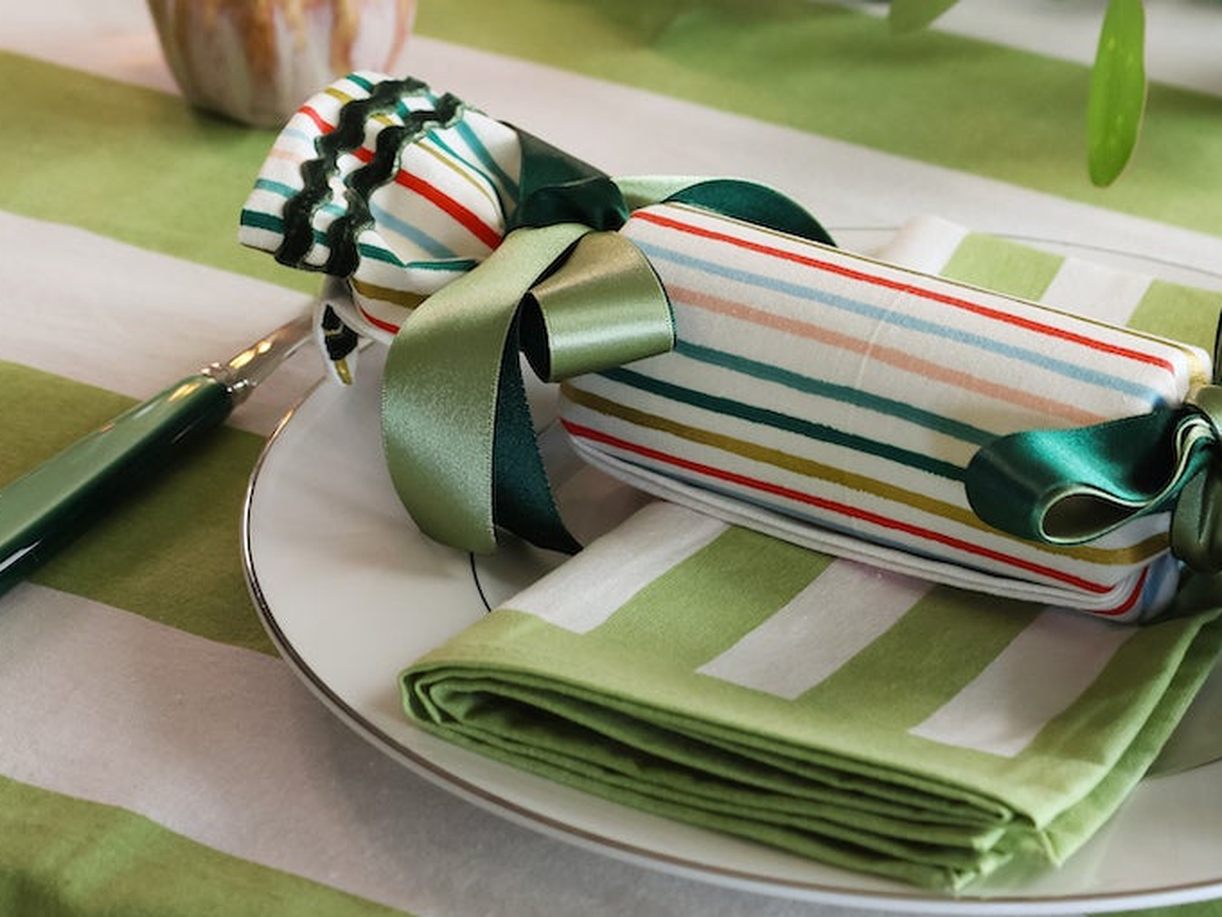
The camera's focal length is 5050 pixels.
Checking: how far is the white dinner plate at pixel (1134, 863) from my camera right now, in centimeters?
I'd estimate 94.2 centimeters.

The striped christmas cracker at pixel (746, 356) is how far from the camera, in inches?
Depth: 40.3 inches.

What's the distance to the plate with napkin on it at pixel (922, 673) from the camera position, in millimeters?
Looks like 981 millimeters.

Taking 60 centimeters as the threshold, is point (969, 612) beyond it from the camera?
Yes.

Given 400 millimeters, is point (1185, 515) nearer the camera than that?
No.

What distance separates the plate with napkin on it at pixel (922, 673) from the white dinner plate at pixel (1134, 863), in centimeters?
That's roughly 6.2 centimeters.

